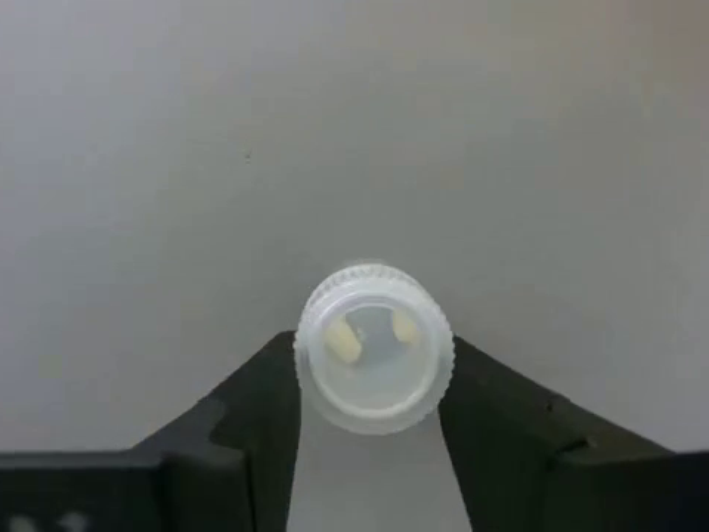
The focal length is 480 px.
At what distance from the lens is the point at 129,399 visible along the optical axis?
19.4 centimetres

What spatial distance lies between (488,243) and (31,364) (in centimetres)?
19.5

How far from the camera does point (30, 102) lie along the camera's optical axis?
0.188 meters

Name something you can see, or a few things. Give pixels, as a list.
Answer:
- small clear bottle [375,350]

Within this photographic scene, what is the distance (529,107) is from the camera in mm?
170

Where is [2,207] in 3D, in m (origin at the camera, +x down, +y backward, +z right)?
(-0.025, -0.194, -0.150)

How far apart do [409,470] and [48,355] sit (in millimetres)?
158

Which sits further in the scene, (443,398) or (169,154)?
(169,154)

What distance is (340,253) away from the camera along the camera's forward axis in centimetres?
18.0

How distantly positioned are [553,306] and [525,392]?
0.106m

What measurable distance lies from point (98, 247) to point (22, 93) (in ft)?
0.231

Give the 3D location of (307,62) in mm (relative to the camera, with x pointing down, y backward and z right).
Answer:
(-76, -177, -18)

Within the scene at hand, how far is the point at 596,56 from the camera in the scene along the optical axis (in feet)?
0.545

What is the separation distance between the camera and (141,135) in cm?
18.6

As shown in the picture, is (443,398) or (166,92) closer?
(443,398)

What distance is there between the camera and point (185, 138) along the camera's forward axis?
184 millimetres

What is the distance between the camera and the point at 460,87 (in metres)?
0.172
